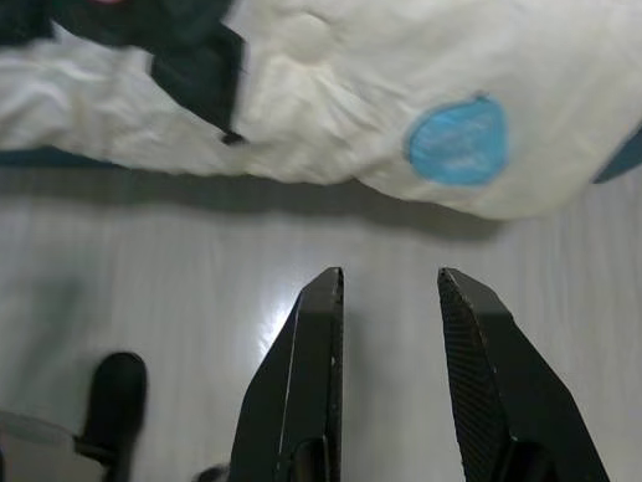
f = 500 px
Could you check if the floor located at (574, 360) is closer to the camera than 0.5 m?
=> no
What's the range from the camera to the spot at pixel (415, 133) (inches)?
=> The spot at pixel (415, 133) sits about 15 in away.
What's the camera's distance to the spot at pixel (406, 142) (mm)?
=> Around 383 mm.
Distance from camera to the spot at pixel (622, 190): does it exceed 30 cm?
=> yes
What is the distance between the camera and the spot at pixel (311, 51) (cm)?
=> Depth: 34 cm.
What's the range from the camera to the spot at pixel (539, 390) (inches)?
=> 3 in.
